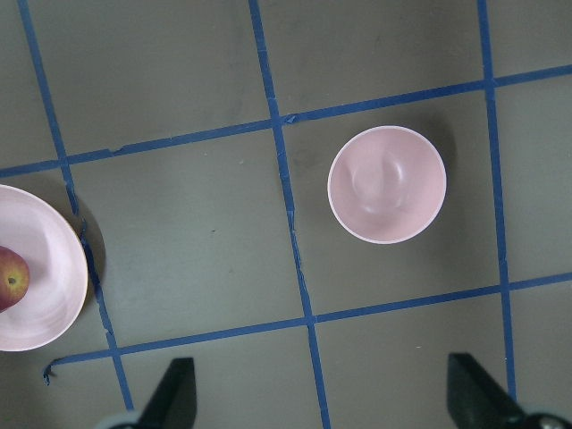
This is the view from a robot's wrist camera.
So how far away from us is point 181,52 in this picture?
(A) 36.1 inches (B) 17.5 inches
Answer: B
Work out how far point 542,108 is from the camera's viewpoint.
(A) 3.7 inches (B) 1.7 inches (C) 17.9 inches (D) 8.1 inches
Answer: C
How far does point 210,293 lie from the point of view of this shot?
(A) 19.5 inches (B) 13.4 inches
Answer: A
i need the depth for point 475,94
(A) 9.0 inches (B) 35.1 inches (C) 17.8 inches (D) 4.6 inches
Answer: C
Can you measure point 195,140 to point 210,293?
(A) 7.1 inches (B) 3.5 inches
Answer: A
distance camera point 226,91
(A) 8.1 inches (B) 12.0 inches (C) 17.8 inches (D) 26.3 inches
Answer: C
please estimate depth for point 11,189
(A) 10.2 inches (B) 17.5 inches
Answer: B
